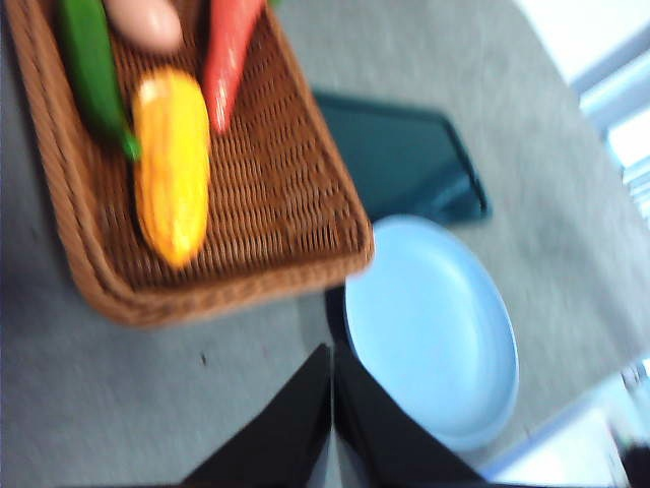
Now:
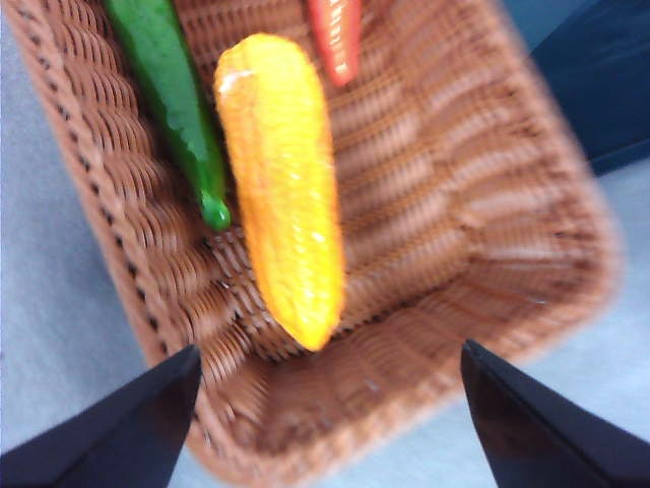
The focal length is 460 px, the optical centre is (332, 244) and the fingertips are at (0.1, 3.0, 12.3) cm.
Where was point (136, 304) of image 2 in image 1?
[61, 182]
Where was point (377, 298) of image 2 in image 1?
[221, 260]
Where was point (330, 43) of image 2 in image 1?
[215, 101]
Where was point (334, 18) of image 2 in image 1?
[220, 88]
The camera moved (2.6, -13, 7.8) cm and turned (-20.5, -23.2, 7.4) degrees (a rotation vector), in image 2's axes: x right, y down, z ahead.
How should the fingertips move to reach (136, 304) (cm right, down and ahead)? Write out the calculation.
In image 1: (61, 182)
Lens distortion: small
Corrected for the turn = (61, 182) rotated by (20.5, 23.2, -7.4) degrees = (244, 44)
Parallax in y = 44 - 304 = -260 px
Pixels from centre = 44 - 244 = -200 px
Depth = (focal length * move down - pixels from centre * move ahead) / parallax = (460 * (-13) - (-200) * 7.8) / (-260) = (-5980 - (-1560)) / (-260) = -4420 / (-260) = 17.0 cm
Right of the camera = (x - centre x) * depth / focal length = (136 - 332) * 17.0 / 460 = -7.2 cm
Down from the camera = (y - centre y) * depth / focal length = (304 - 244) * 17.0 / 460 = 2.2 cm
From the fingertips = (right, down, depth) - fingertips = (-7.2, 2.2, 17.0) - (0.1, 3.0, 12.3) = (-7.3, -0.8, 4.7) cm
Is that point where the fingertips would close? no
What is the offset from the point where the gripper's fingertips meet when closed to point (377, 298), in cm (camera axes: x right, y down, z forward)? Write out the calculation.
In image 1: (221, 260)
Lens distortion: small
Corrected for the turn = (221, 260) rotated by (20.5, 23.2, -7.4) degrees = (403, 92)
Parallax in y = 92 - 298 = -206 px
Pixels from centre = 92 - 244 = -152 px
Depth = (focal length * move down - pixels from centre * move ahead) / parallax = (460 * (-13) - (-152) * 7.8) / (-206) = (-5980 - (-1185.6)) / (-206) = -4794.4 / (-206) = 23.3 cm
Right of the camera = (x - centre x) * depth / focal length = (377 - 332) * 23.3 / 460 = 2.3 cm
Down from the camera = (y - centre y) * depth / focal length = (298 - 244) * 23.3 / 460 = 2.7 cm
From the fingertips = (right, down, depth) - fingertips = (2.3, 2.7, 23.3) - (0.1, 3.0, 12.3) = (2.2, -0.3, 11.0) cm
Is that point where the fingertips would close? no
